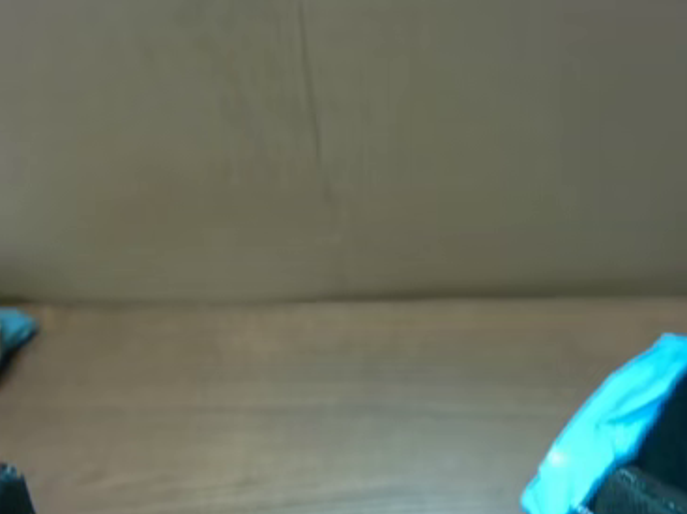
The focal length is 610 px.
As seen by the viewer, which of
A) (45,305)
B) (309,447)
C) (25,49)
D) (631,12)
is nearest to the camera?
(631,12)

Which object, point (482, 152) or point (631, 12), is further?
point (482, 152)

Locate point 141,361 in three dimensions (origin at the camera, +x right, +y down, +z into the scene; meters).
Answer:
(-0.268, 0.139, 0.785)

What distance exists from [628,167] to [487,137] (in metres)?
0.151

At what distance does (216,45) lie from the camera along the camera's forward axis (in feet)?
1.769

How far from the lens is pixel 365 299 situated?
0.817 metres

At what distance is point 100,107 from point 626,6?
0.482m

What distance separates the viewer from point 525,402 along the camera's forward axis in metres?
0.690

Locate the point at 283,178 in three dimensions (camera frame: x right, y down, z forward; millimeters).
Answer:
(-66, -85, 663)

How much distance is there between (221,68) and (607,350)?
0.535 metres

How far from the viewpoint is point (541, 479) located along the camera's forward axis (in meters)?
0.621

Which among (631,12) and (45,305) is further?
(45,305)

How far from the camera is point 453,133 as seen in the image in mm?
610

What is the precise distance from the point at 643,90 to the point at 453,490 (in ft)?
1.402

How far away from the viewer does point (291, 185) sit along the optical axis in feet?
2.197

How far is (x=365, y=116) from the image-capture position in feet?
1.954

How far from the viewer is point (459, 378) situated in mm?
720

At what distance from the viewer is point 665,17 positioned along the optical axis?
0.513m

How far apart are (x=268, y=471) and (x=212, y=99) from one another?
1.313ft

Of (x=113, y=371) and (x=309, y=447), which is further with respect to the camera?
(x=113, y=371)

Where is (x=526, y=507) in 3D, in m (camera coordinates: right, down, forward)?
(0.182, 0.250, 0.605)

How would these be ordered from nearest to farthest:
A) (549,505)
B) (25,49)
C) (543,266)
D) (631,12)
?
(631,12)
(25,49)
(549,505)
(543,266)

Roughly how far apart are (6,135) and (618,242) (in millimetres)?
692
